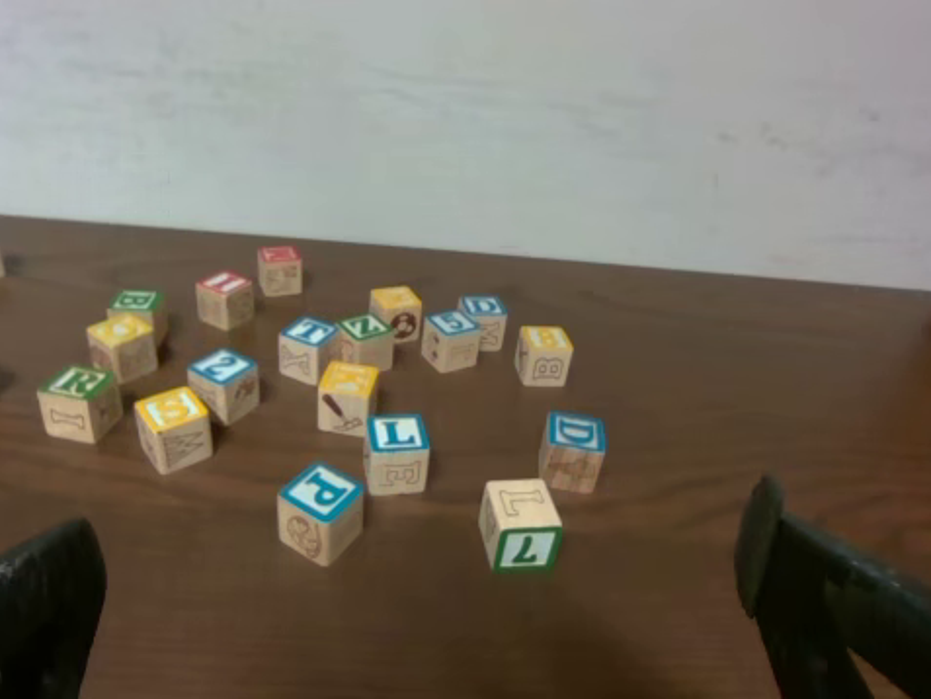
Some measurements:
(1) A person stands opposite the camera, facing it. Is 'reach right from the blue-edged cube @ (397, 444)' the right advice for getting the yellow-faced cube @ (172, 414)?
Solution: yes
(2) If I stand where the camera is, which way do I move my hand to go from the yellow-faced cube @ (172, 414) to the blue-edged cube @ (397, 444), right or left?
Solution: right
(3) Pushing the block @ (324, 494) from its left side in the image, would it travel toward the middle or the edge of the photo?
Solution: the middle
